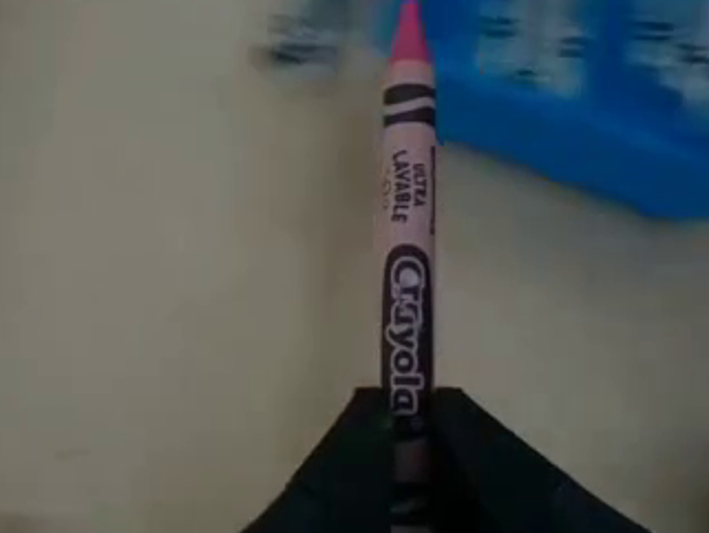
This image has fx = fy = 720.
(1) Need the farther of the pink crayon seen at x=405, y=275 and pixel x=683, y=374 from the camera.
a: pixel x=683, y=374 b: the pink crayon seen at x=405, y=275
Solution: a
(2) Need the farther of pixel x=224, y=49 and pixel x=283, y=516 from the camera.
a: pixel x=283, y=516 b: pixel x=224, y=49
Solution: b
(3) Need the farther of pixel x=228, y=500 and pixel x=438, y=25 from the camera.
a: pixel x=228, y=500 b: pixel x=438, y=25
Solution: b
(4) Give me the range from the camera to pixel x=471, y=339.
a: 0.204 m b: 0.305 m c: 0.092 m d: 0.137 m
Solution: a
(5) what depth is pixel x=453, y=248 at
a: 0.063 m b: 0.115 m c: 0.210 m
Solution: c
(6) What's the length of the vector from pixel x=228, y=500 to the pink crayon seen at x=405, y=275?
a: 0.110 m b: 0.063 m
Solution: a
